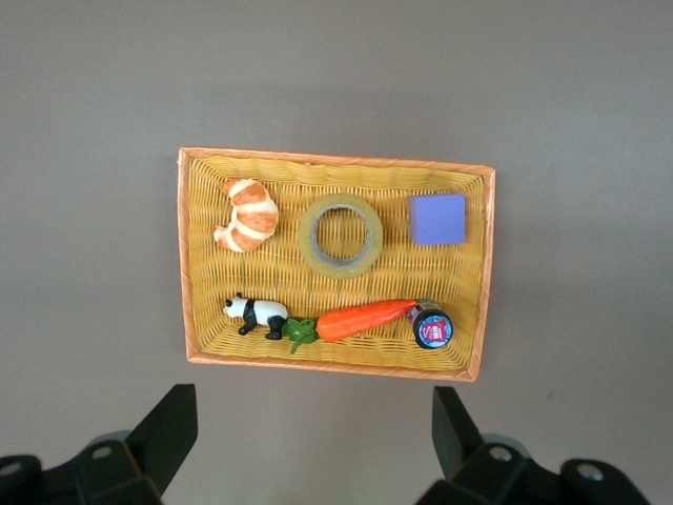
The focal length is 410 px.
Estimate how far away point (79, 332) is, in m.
0.615
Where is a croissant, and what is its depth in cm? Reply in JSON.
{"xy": [253, 221], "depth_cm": 52.4}
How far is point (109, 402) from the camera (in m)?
0.633
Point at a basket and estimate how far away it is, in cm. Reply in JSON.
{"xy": [447, 274], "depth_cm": 57.7}
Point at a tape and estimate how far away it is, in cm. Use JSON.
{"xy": [332, 267], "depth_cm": 53.4}
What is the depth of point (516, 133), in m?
0.552
